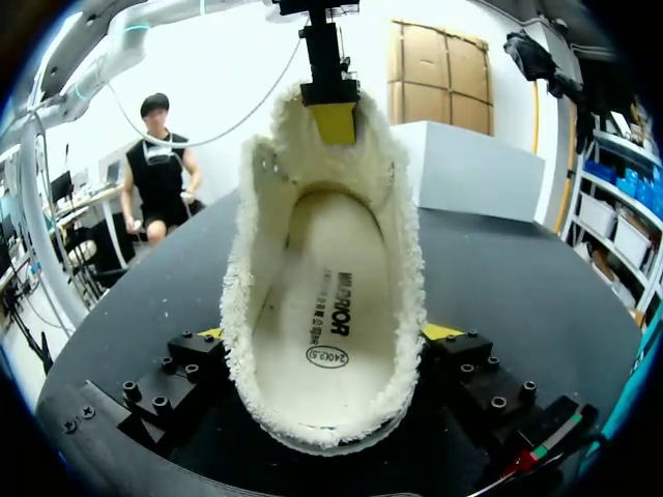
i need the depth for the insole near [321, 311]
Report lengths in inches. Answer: 4
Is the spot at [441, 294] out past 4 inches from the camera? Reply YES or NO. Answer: YES
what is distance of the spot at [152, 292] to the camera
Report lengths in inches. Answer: 5
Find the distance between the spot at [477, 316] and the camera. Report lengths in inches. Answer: 5
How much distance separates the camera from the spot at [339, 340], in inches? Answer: 3
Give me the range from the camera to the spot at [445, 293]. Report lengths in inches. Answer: 6
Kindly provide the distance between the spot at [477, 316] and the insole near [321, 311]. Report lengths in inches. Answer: 4
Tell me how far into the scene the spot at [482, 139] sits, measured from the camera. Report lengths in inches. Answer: 10
